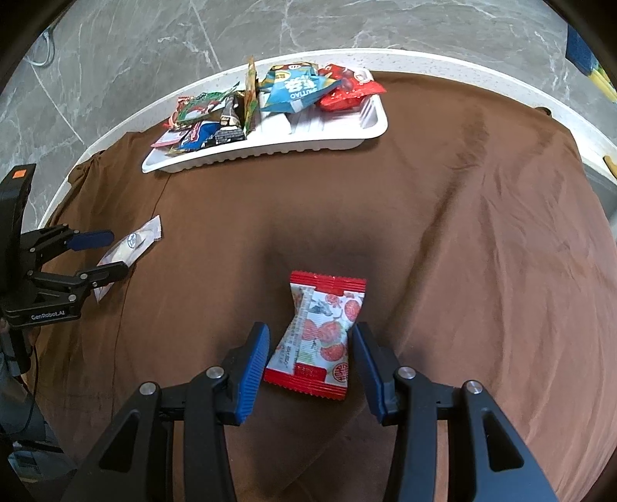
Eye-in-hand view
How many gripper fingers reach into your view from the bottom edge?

two

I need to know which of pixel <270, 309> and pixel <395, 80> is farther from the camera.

pixel <395, 80>

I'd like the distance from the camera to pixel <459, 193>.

15.3 cm

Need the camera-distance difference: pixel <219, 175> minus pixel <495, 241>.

7.9 cm

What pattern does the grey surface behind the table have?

marble-like veins

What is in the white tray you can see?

colourful small packets

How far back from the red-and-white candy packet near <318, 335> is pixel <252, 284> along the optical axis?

3.6 cm

